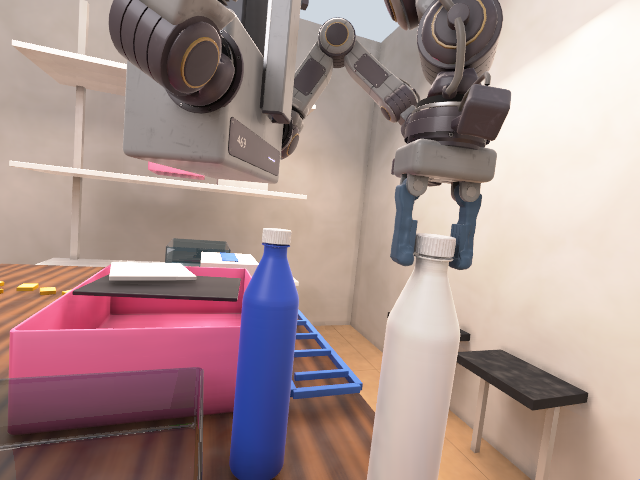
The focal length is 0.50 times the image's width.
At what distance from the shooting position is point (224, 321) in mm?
900

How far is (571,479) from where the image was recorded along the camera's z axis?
1.30m

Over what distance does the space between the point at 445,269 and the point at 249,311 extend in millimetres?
217

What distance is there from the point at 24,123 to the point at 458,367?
3.25 meters

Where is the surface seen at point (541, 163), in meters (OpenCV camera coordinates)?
(1.013, -0.350, 1.507)

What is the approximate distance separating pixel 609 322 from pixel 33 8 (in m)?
3.68

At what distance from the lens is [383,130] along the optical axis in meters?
2.90

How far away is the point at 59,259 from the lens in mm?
2061

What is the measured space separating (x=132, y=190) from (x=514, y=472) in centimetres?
291.7

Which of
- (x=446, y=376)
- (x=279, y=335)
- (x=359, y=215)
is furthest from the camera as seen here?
(x=359, y=215)

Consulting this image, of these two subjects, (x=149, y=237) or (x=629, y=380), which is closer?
(x=629, y=380)

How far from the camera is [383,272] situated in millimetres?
2745

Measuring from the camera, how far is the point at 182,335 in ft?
1.57

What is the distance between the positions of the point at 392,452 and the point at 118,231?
9.097ft

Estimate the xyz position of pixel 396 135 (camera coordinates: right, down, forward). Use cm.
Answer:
(62.6, -85.5, 269.5)

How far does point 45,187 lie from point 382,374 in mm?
2919

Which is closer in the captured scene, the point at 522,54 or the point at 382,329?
the point at 522,54

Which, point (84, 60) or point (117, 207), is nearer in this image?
point (84, 60)

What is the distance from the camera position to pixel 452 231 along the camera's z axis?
301 mm

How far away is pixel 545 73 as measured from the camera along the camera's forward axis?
1.52 metres

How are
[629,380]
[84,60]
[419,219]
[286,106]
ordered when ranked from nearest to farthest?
1. [286,106]
2. [629,380]
3. [84,60]
4. [419,219]

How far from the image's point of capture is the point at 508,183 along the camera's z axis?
166.4 centimetres

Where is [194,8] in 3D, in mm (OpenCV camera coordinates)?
(-126, -233, 332)
